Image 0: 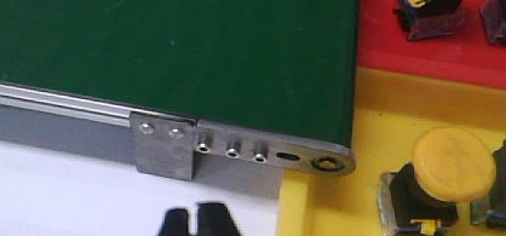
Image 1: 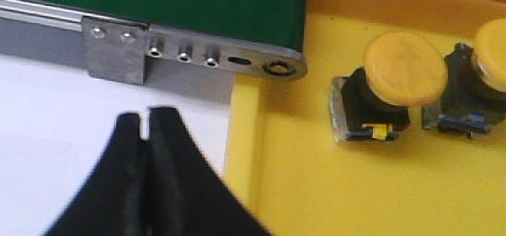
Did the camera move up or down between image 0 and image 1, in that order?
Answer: Down
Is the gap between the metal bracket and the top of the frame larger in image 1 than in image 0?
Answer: No
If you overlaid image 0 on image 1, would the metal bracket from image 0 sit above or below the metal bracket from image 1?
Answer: Below
